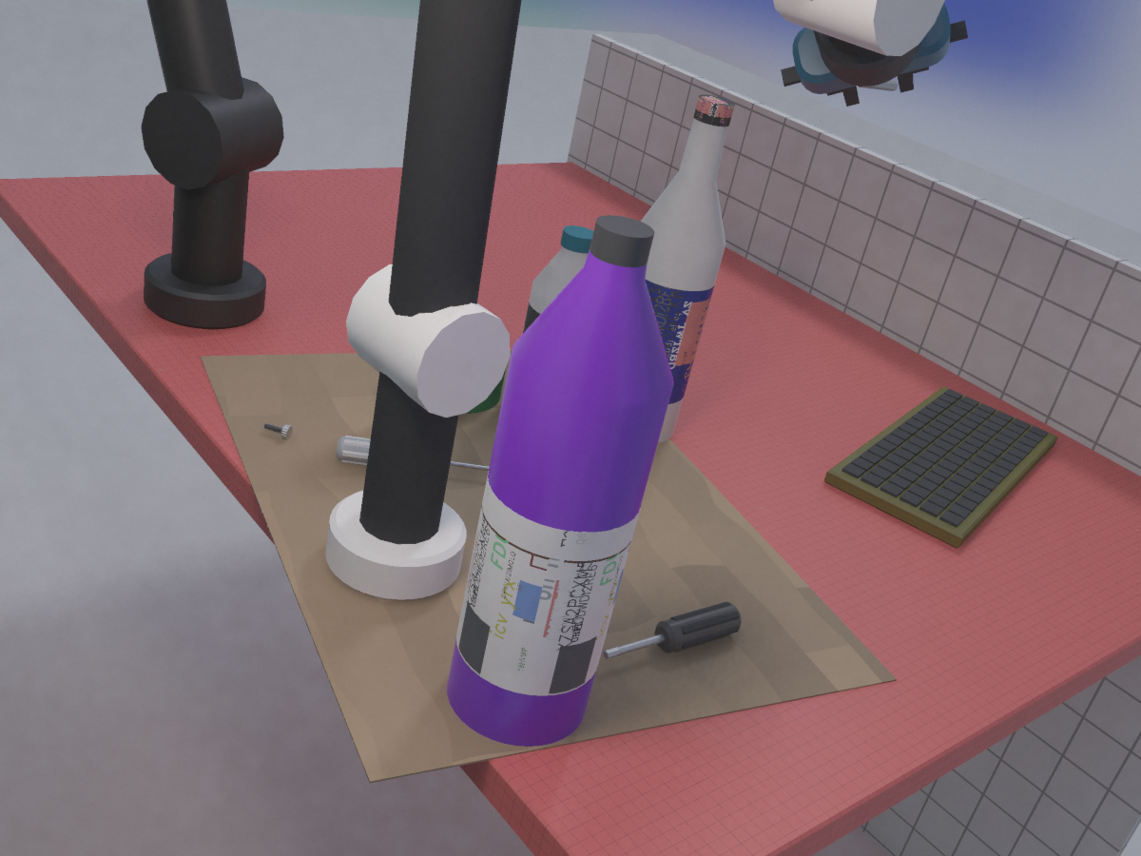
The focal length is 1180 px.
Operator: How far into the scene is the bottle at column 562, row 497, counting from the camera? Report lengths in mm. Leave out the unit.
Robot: 615
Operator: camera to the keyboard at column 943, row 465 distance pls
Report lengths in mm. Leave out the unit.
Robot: 1106
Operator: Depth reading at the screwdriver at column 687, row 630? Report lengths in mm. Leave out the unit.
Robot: 795
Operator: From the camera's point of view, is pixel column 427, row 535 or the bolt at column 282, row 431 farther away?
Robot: bolt at column 282, row 431
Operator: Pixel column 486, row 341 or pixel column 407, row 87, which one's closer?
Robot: pixel column 486, row 341
